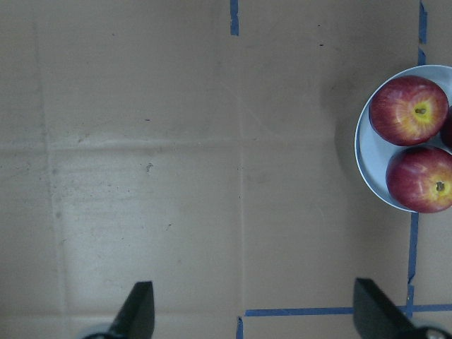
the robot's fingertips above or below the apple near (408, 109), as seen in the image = Below.
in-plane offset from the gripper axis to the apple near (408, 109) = 18.0 cm to the right, then 10.0 cm up.
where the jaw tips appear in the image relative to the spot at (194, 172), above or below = Below.
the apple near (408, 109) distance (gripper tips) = 28.8 cm.
